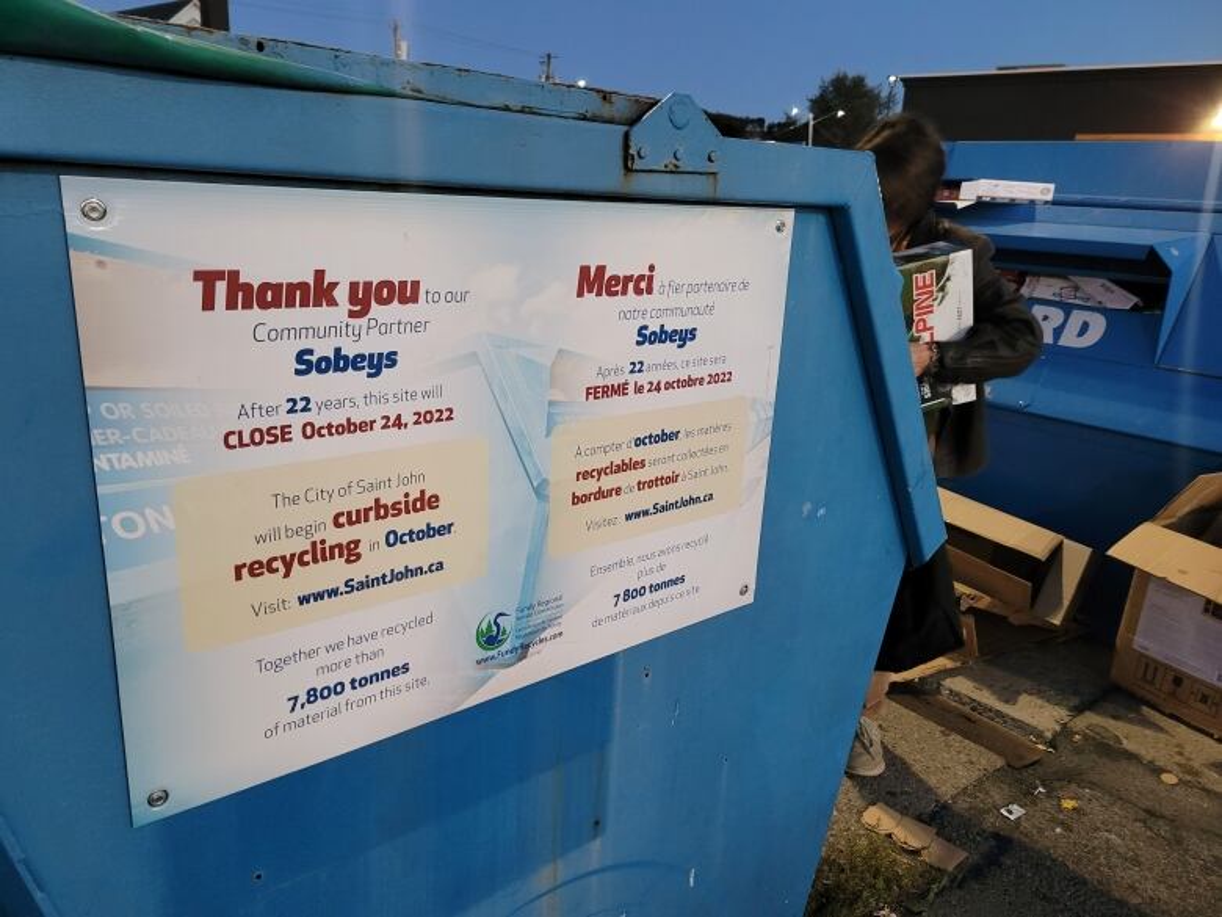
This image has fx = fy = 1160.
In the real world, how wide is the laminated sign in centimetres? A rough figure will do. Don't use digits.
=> One hundred centimetres.
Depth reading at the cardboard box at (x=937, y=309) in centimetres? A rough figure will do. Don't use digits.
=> Two hundred eighty-three centimetres.
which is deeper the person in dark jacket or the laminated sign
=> The person in dark jacket.
